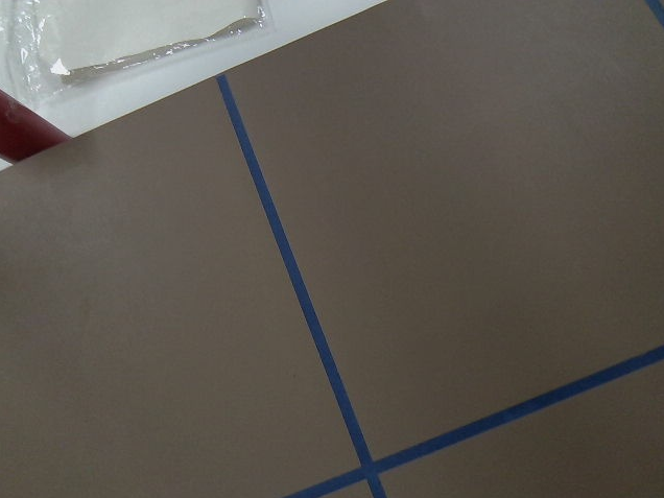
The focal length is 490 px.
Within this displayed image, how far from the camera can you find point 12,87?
0.621 meters

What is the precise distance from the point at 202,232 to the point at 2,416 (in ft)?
0.812

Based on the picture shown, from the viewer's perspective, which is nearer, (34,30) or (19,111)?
(19,111)

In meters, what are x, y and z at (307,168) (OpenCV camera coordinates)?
(-0.023, -0.075, 0.454)

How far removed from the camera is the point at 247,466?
0.408 metres

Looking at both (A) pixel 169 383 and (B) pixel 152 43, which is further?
(B) pixel 152 43

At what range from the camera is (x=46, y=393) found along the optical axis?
441 millimetres

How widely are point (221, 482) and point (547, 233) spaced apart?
13.72 inches

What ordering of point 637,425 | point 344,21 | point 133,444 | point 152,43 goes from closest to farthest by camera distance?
point 637,425 → point 133,444 → point 344,21 → point 152,43

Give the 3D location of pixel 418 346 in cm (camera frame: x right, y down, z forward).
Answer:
(7.3, 8.2, 41.0)

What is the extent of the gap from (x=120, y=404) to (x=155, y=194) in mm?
195

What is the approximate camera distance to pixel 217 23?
0.593 meters

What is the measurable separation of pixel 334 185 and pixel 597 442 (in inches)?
11.94

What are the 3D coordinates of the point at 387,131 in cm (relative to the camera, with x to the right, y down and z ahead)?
(5.2, -11.0, 45.3)

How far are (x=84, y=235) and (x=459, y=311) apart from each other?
358mm

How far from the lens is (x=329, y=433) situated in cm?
40.5

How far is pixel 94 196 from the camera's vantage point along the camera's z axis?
474 mm

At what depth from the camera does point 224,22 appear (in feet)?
1.943

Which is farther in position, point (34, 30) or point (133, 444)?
point (34, 30)

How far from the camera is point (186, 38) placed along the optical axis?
23.46 inches

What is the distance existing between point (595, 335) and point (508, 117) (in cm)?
20.3

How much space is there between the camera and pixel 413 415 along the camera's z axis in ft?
1.313

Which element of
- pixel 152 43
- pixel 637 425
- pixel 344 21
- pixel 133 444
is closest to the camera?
pixel 637 425
